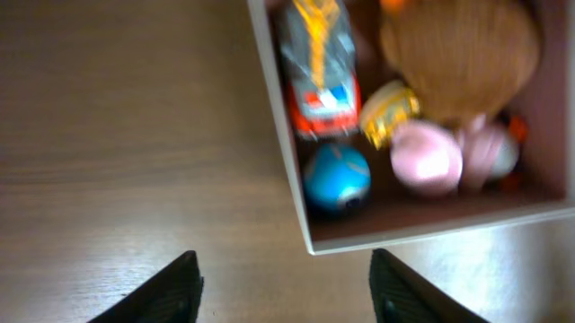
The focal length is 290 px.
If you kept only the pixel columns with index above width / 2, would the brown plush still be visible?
yes
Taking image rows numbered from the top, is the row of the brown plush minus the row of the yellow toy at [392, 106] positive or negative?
negative
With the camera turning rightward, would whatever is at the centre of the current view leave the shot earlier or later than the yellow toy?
earlier
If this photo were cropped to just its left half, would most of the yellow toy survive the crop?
no
